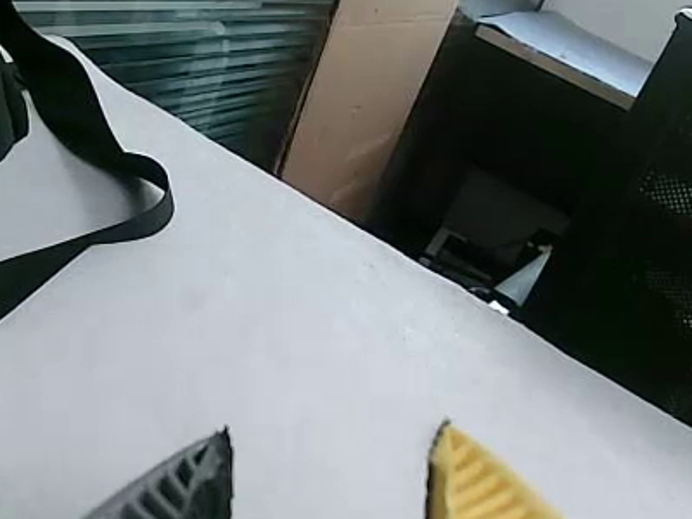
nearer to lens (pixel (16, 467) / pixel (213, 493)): Pixel (213, 493)
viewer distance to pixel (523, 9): 198 centimeters
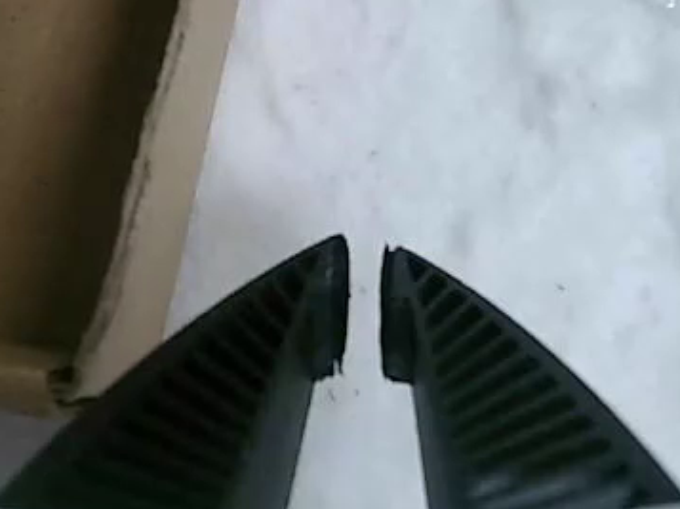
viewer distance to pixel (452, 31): 17 centimeters
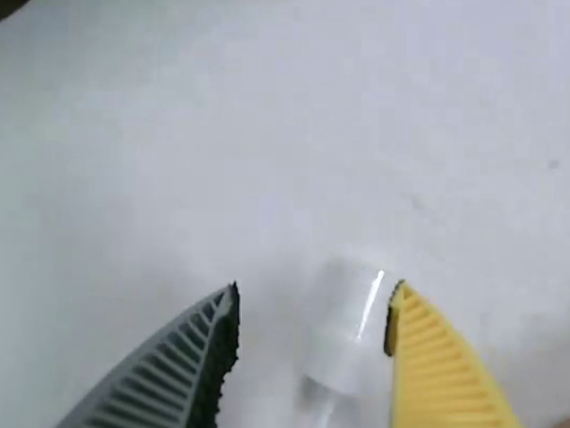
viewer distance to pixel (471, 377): 10 centimeters
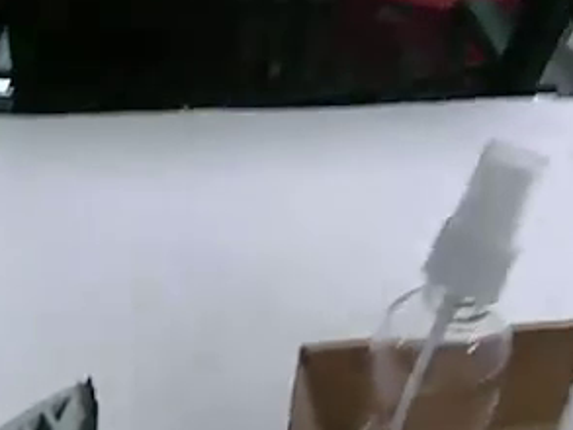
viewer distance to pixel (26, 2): 65 centimeters
